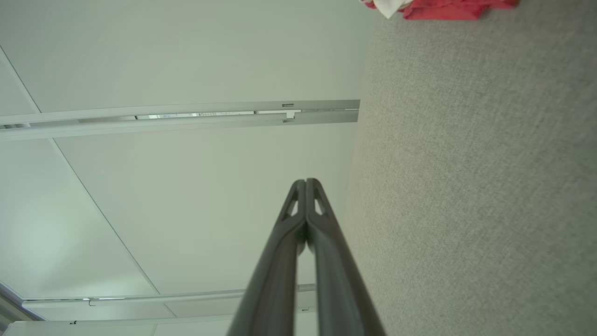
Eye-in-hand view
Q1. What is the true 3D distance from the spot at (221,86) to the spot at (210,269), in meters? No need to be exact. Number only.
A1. 0.75

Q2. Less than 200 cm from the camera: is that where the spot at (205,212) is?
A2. Yes

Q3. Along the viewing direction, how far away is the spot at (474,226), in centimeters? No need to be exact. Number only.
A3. 15

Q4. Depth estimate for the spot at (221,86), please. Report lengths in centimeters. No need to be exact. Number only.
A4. 58

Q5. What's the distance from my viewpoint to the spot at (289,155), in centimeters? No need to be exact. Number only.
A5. 71

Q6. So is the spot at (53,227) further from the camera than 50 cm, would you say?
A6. Yes

